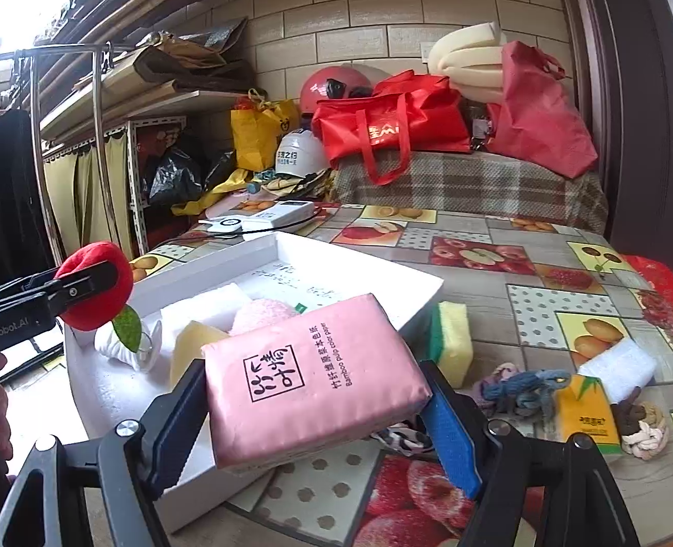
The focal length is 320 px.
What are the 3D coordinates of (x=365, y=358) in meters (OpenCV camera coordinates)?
(0.009, 0.027, 0.099)

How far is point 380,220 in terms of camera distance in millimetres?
606

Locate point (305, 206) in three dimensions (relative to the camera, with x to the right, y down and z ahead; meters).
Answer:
(-0.059, -0.127, 0.591)

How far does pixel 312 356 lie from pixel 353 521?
0.354ft

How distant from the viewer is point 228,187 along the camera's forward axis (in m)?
0.999

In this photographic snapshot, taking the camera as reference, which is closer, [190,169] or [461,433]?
[461,433]

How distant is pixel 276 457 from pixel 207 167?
1151mm

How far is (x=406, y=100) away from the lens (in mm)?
682

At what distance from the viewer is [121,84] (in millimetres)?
653

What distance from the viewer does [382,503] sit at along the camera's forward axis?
0.453ft

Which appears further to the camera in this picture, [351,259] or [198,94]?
[198,94]

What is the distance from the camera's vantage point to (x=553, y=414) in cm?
15.5

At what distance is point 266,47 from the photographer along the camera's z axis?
1031mm

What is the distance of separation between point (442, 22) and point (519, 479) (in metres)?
1.224

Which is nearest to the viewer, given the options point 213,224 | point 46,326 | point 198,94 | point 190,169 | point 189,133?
point 46,326

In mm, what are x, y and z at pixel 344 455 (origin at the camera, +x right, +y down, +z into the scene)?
(7, 110, 170)

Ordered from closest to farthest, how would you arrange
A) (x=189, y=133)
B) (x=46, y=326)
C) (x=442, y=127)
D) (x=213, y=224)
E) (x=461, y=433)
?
1. (x=461, y=433)
2. (x=46, y=326)
3. (x=213, y=224)
4. (x=442, y=127)
5. (x=189, y=133)

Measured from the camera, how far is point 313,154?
0.931 meters

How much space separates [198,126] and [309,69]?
0.534m

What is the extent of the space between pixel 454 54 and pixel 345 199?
51.5 centimetres

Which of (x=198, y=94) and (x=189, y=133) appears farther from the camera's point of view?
(x=189, y=133)

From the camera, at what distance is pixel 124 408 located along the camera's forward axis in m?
0.187

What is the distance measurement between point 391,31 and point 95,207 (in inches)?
55.59
